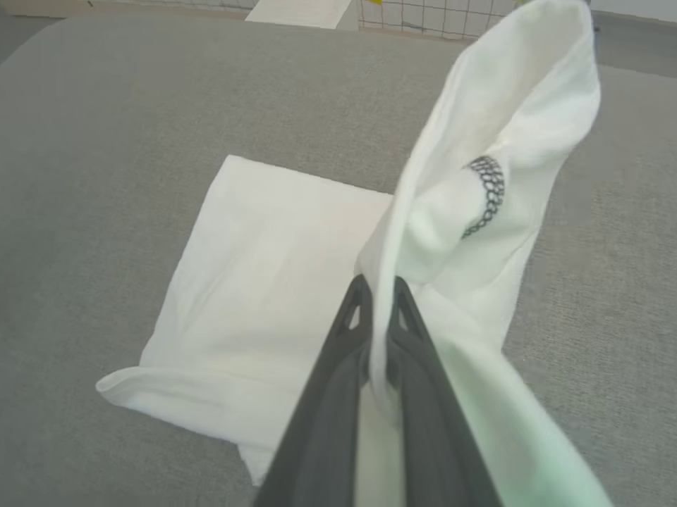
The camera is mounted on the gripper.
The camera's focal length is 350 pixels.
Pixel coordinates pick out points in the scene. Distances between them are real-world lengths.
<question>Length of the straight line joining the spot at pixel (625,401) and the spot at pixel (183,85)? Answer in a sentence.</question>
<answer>In the real scene, the spot at pixel (625,401) and the spot at pixel (183,85) are separated by 17.6 inches, point to point.</answer>
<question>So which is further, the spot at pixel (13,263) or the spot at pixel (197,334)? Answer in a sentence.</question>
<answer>Between the spot at pixel (13,263) and the spot at pixel (197,334), the more distant from the lens is the spot at pixel (13,263).</answer>
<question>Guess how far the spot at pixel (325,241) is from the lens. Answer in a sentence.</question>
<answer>The spot at pixel (325,241) lies at roughly 9.9 inches from the camera.</answer>
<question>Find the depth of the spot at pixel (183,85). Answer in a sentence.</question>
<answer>Seen from the camera, the spot at pixel (183,85) lies at a depth of 14.2 inches.</answer>
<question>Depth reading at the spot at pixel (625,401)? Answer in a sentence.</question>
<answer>From the viewpoint of this photo, the spot at pixel (625,401) is 7.3 inches away.</answer>
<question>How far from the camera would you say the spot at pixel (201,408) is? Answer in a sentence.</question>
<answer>The spot at pixel (201,408) is at a depth of 8.5 inches.</answer>
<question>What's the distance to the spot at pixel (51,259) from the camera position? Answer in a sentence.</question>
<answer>The z-distance from the camera to the spot at pixel (51,259) is 11.4 inches.</answer>
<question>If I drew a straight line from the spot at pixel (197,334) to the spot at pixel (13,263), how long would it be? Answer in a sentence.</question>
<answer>Taking depth into account, the spot at pixel (197,334) and the spot at pixel (13,263) are 7.3 inches apart.</answer>
